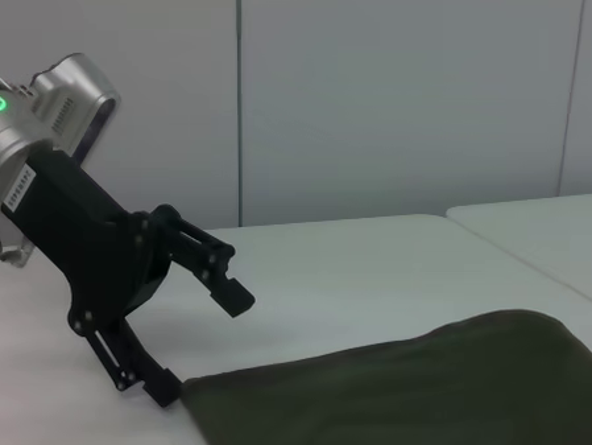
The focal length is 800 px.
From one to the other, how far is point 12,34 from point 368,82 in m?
0.346

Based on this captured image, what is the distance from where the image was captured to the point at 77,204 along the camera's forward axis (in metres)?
0.431

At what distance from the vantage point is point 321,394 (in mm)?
461

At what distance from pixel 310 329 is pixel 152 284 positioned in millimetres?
156

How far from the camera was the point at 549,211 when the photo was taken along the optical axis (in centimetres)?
84.9

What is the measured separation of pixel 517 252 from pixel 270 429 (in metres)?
0.373

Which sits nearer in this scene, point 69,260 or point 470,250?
point 69,260

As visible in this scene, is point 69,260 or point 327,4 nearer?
point 69,260

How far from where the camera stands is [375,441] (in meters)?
0.418

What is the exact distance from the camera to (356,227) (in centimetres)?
78.8

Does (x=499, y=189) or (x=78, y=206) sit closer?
(x=78, y=206)

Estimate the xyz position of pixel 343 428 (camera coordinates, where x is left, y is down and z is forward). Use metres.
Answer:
(-0.025, 0.110, 0.428)

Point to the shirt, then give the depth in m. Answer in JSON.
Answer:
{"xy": [468, 431], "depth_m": 0.428}

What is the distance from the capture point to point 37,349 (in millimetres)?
534

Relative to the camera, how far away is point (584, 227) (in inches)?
31.47

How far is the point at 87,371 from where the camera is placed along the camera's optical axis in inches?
19.88

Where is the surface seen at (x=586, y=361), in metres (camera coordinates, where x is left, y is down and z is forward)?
(-0.188, 0.090, 0.510)

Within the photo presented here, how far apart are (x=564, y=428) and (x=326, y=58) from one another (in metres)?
0.493
